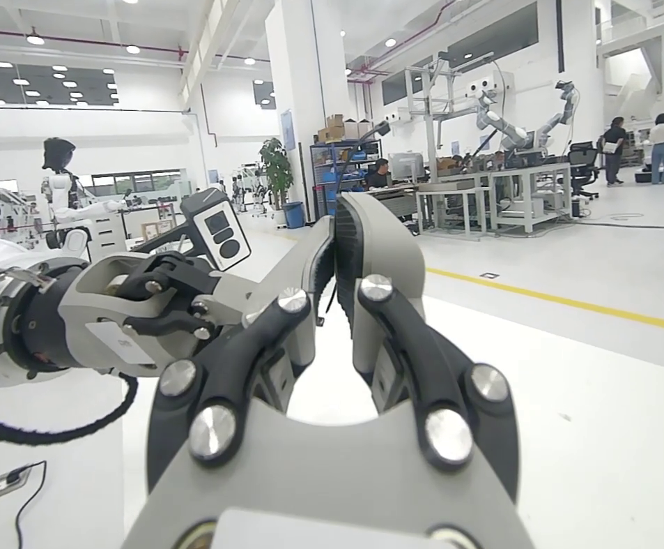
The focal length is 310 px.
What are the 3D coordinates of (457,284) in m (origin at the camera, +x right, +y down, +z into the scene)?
(0.995, 0.056, 2.511)

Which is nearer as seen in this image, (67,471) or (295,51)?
(67,471)

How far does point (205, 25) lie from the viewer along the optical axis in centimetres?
525.0

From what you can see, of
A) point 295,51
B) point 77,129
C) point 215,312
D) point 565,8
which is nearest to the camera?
point 215,312

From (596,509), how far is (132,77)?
8513 mm

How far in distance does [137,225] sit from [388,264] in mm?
3576

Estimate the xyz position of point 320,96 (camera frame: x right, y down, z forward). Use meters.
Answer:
(-0.173, -2.759, 4.349)

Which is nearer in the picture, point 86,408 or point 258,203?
point 86,408

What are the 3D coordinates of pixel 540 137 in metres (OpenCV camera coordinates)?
(2.465, -1.620, 3.388)

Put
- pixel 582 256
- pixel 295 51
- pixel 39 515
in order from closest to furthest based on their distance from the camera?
pixel 39 515
pixel 582 256
pixel 295 51

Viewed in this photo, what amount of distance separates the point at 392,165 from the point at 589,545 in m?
4.130

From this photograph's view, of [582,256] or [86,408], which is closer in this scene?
[86,408]

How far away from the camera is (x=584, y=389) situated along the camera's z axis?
0.414 meters

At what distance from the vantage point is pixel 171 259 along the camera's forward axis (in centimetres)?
15.7

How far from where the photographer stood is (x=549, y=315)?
1925 mm

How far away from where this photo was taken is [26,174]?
572.4 cm

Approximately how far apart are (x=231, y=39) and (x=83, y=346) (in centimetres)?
754.7

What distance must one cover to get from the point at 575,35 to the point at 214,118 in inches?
277.18

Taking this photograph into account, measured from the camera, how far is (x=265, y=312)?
8.4 cm

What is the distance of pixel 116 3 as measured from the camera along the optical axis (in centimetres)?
450.8

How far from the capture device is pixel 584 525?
0.288 meters

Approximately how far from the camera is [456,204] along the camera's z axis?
3.983 meters

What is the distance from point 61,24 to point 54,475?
7442 millimetres
